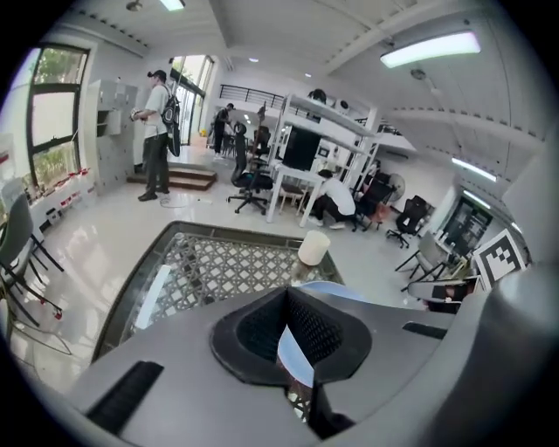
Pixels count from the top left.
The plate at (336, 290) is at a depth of 0.32m.
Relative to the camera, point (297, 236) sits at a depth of 1.70m.
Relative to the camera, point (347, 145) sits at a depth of 2.14m.
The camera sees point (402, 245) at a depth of 2.32m.
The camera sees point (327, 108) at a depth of 1.68m.
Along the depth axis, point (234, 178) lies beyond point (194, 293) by 1.36m.
